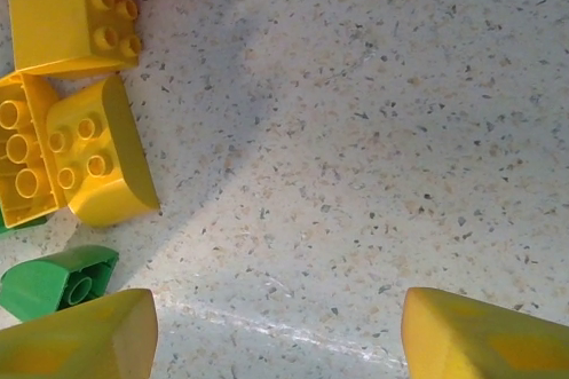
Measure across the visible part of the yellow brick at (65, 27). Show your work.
True span ≈ 4.8 cm
Edges: (13, 33), (134, 21)
Span in pixels = √((134 − 13)² + (33 − 21)²) = 122 px
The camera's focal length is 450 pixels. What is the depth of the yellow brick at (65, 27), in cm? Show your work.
Depth = focal length × true span / span in pixels = 450 × 4.8 / 122 = 17.7 cm
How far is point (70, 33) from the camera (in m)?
0.173
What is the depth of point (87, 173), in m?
0.185
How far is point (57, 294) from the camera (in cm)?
17.6
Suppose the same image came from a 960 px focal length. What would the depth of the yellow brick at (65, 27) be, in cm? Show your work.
Depth = focal length × true span / span in pixels = 960 × 4.8 / 122 = 37.8 cm
